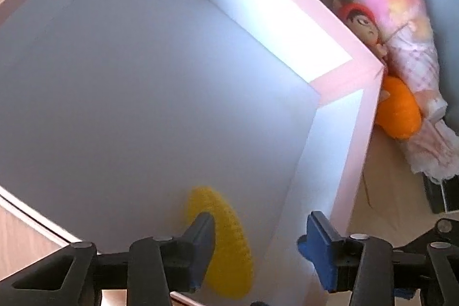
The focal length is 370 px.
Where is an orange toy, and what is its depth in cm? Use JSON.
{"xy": [399, 117], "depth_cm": 29.8}
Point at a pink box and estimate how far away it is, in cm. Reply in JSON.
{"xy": [161, 60], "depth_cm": 22.1}
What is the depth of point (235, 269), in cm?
19.1
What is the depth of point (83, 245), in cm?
9.1
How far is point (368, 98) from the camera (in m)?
0.246
